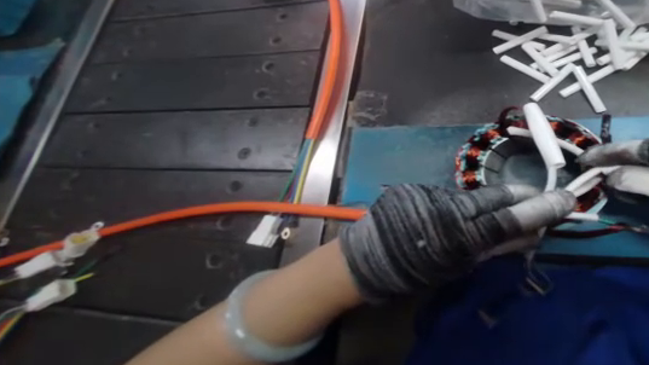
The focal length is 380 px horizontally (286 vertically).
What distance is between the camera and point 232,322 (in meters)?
0.312

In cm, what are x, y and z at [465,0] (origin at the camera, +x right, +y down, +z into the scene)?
(10.4, -19.3, 26.4)

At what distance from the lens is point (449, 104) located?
0.379 metres

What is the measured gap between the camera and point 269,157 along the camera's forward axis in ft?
1.661

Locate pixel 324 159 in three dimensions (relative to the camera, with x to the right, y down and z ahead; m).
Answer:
(0.001, -0.036, 0.458)

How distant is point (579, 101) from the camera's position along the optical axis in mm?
303

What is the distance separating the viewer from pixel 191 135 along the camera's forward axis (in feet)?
1.903

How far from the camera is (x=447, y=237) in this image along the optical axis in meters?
0.222

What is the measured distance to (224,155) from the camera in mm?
545

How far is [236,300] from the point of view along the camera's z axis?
1.054 feet

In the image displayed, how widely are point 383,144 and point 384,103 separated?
0.062 meters

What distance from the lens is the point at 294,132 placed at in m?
0.494

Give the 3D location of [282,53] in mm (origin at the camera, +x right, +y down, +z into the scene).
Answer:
(-58, -227, 527)
